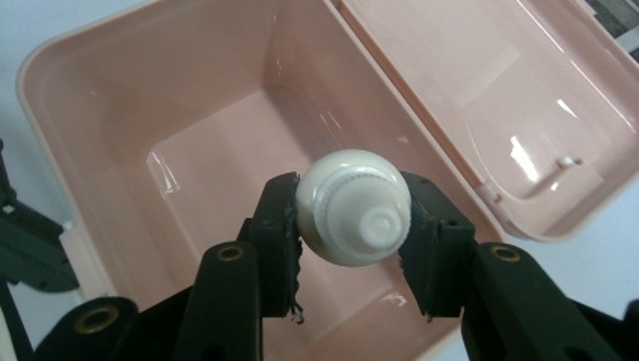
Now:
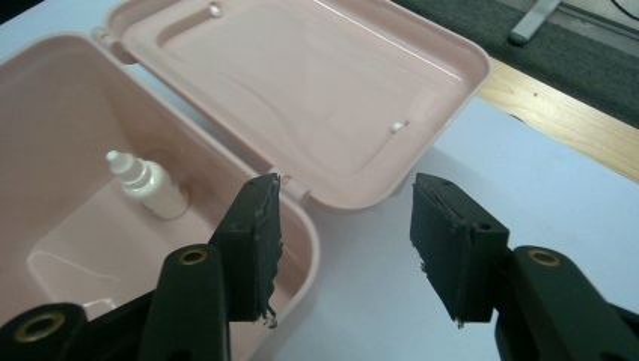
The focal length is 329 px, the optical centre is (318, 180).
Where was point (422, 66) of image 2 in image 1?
[599, 103]
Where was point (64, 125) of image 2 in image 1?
[228, 44]
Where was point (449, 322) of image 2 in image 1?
hidden
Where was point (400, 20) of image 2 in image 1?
[597, 46]
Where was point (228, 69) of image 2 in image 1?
[415, 44]
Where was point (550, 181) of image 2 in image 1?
out of view
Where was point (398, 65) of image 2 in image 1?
[576, 93]
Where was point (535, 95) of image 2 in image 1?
out of view
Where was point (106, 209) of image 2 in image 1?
[223, 131]
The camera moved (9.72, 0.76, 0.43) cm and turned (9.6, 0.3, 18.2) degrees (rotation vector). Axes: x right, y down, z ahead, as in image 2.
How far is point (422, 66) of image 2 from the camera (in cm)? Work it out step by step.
In image 1: (599, 103)
Lens distortion: small
With the camera's turn undone = (599, 103) rotated by (-9.6, -0.3, -18.2) degrees = (556, 80)
Shift in x = 556 − 422 = 134 px
Pixels from centre = 556 − 318 = 238 px
Depth = (focal length × move right − pixels from centre × move ahead) ÷ shift = (329 × 9.72 − 238 × 0.43) ÷ 134 = (3197.88 − 102.34) ÷ 134 = 3095.54 ÷ 134 = 23.1 cm
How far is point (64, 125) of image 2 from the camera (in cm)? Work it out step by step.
In image 1: (228, 44)
Lens distortion: small
With the camera's turn undone = (228, 44) rotated by (-9.6, -0.3, -18.2) degrees = (202, 137)
Shift in x = 202 − 64 = 138 px
Pixels from centre = 202 − 318 = -116 px
Depth = (focal length × move right − pixels from centre × move ahead) ÷ shift = (329 × 9.72 − (-116) × 0.43) ÷ 138 = (3197.88 − (-49.88)) ÷ 138 = 3247.76 ÷ 138 = 23.5 cm
